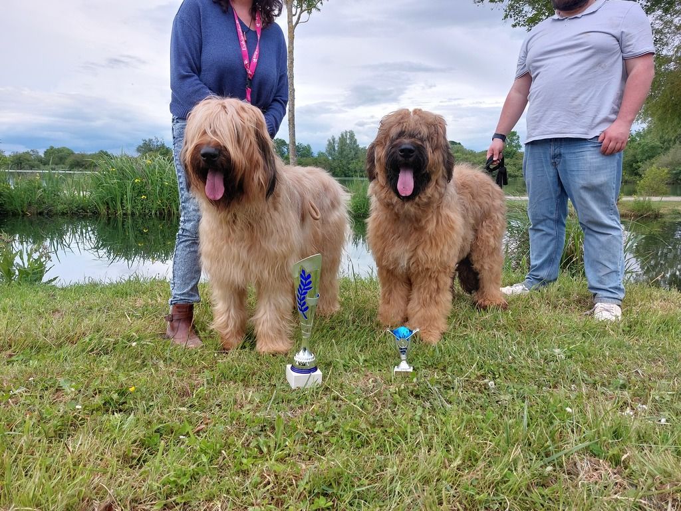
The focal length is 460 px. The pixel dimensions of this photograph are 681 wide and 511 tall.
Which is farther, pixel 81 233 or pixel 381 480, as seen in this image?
pixel 81 233

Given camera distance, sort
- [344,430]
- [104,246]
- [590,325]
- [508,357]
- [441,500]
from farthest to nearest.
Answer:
[104,246], [590,325], [508,357], [344,430], [441,500]

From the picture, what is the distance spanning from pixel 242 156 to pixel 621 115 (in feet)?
11.3

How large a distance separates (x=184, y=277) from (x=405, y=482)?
2554 mm

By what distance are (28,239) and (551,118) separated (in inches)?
422

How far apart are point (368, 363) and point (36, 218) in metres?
13.5

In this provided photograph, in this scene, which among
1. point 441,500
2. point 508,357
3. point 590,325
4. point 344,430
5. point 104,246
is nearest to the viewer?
point 441,500

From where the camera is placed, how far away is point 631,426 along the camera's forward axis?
2.36 metres

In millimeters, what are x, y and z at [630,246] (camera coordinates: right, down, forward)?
(4660, -144, 7363)

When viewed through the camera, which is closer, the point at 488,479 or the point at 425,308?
the point at 488,479

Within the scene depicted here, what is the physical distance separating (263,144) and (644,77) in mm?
3457

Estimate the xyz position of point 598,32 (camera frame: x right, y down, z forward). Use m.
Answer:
(2.34, -2.02, 4.15)

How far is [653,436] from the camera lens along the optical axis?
231 centimetres

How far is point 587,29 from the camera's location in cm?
420

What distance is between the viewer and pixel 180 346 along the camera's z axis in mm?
3480

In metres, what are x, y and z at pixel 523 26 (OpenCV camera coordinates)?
(6.00, -7.53, 15.03)

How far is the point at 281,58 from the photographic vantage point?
3.87m

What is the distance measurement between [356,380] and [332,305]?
1.61 meters

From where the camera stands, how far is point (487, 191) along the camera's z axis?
4570 mm

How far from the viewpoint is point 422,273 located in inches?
150

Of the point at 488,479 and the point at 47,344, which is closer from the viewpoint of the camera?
the point at 488,479

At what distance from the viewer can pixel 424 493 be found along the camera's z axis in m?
1.95

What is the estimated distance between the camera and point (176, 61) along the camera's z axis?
11.2 ft
